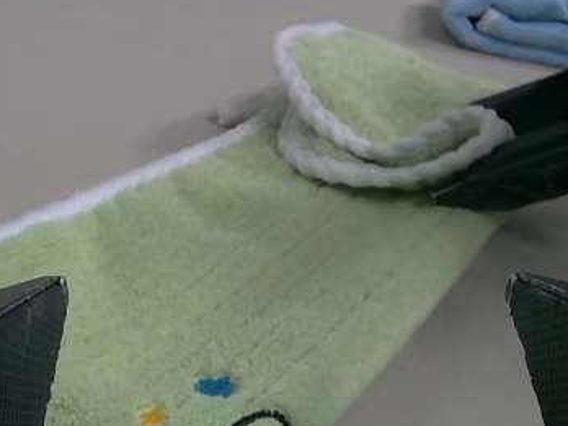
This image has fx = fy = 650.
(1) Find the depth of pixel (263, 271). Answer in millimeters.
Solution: About 209 millimeters
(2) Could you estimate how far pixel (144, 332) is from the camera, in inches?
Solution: About 7.0 inches
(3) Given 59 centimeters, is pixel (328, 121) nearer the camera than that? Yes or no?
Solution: Yes
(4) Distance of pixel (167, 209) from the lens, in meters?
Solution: About 0.235 meters
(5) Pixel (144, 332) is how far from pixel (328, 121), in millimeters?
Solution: About 125 millimeters
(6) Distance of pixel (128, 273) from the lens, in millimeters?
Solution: About 201 millimeters
